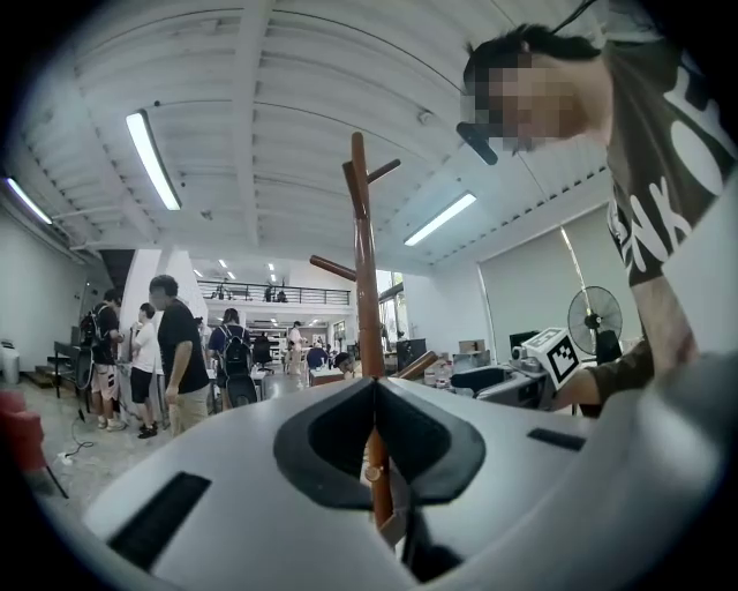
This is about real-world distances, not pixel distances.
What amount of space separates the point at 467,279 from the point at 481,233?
3.259ft

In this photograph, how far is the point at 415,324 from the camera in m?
4.767

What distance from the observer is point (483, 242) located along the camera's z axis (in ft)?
9.995

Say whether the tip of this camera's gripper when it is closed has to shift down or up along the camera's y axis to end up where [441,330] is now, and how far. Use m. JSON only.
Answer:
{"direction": "down", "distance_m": 0.837}

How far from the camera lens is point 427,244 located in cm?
328.3

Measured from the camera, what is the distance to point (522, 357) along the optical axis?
0.757 feet

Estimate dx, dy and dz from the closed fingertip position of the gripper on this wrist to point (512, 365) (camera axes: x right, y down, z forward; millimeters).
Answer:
(235, 70, 130)

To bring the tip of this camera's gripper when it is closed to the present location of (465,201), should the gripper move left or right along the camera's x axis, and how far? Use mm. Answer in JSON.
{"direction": "right", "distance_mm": 1018}

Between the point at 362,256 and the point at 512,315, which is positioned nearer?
the point at 362,256

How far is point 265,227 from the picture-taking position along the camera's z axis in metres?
2.349

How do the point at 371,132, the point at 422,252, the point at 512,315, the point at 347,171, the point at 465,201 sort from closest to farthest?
the point at 347,171, the point at 371,132, the point at 465,201, the point at 512,315, the point at 422,252

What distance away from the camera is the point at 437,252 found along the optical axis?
143.48 inches

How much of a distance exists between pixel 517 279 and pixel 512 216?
3.724ft

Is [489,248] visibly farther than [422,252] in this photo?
No

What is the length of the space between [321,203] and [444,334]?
3.710 metres

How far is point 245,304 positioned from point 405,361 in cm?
537.4

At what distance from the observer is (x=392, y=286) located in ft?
16.062

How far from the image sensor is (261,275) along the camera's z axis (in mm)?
5073

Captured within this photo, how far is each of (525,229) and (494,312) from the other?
1655 mm

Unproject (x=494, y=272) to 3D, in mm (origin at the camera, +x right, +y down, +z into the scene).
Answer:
(2417, -416, 3022)

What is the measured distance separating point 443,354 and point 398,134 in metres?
4.055

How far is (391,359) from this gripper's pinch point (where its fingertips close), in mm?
4799

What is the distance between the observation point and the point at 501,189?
6.022 ft

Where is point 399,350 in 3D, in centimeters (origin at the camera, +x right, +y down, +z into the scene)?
(68.2, 138.2, 412.4)

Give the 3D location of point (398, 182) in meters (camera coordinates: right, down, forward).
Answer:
(0.312, -1.298, 1.823)

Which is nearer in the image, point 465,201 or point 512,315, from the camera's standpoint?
point 465,201

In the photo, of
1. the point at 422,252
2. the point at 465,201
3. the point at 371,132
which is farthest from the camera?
the point at 422,252
